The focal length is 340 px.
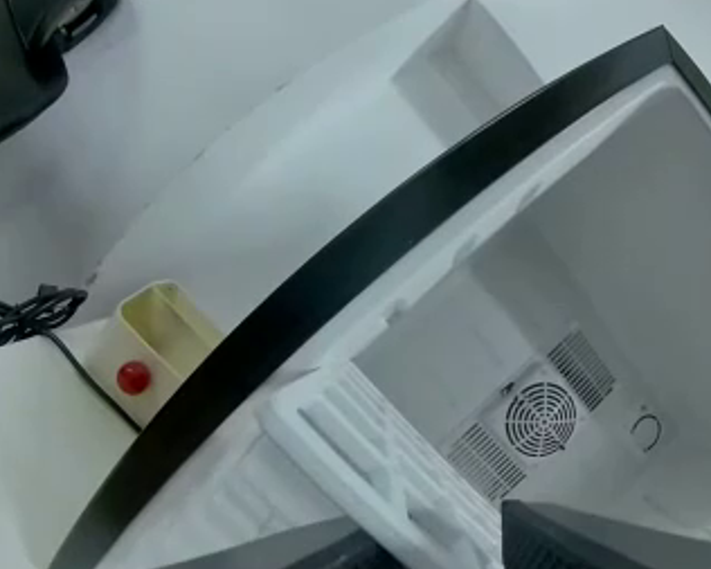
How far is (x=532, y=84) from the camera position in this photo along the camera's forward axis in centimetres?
49.3

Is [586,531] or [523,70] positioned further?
[523,70]

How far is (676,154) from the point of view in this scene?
0.425 ft

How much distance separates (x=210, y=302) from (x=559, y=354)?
0.53 m

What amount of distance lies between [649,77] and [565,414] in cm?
29.6

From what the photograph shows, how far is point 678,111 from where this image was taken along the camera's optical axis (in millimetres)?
117

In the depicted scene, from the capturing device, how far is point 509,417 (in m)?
0.28

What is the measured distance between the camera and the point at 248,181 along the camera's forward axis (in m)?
0.57

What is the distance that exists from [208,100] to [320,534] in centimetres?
49.5

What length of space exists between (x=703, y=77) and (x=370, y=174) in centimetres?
51.7

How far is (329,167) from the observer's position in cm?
59.6

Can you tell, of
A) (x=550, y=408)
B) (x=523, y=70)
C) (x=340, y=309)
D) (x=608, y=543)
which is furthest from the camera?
(x=523, y=70)

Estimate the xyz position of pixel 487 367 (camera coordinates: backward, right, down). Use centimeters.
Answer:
(-29.6, 12.2, 7.8)

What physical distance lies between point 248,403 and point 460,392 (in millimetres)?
234

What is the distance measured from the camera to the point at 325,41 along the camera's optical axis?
1.405 ft

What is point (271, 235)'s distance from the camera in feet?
1.92

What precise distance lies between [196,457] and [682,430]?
0.45m

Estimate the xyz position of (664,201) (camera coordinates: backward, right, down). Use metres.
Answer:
(-0.152, 0.181, -0.060)

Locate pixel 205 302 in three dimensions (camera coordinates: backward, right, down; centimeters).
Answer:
(-57.9, -25.2, 2.6)

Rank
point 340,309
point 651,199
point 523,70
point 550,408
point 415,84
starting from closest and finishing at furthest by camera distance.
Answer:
point 340,309, point 651,199, point 550,408, point 523,70, point 415,84

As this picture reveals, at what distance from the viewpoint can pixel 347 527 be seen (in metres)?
0.08

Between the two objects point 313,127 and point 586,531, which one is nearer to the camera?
point 586,531

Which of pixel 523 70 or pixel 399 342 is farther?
pixel 523 70
